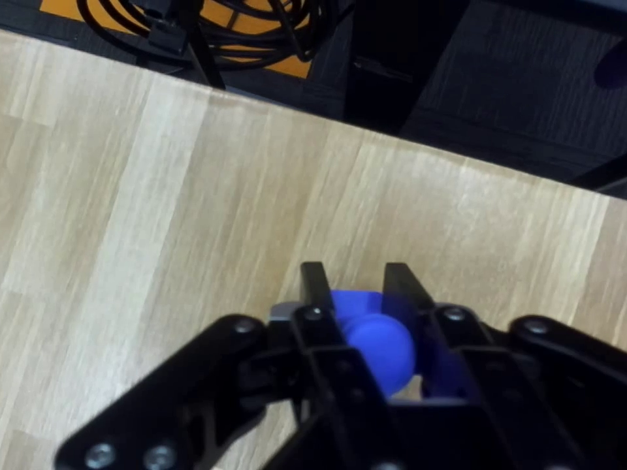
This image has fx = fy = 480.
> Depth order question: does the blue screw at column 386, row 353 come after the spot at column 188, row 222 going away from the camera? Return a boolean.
false
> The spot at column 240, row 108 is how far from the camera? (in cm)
20.9 centimeters
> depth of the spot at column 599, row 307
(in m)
0.200 meters
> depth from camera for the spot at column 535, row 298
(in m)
0.201 meters
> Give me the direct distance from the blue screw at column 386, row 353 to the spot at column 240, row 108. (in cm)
12.6 centimeters
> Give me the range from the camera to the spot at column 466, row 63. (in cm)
109.3 centimeters
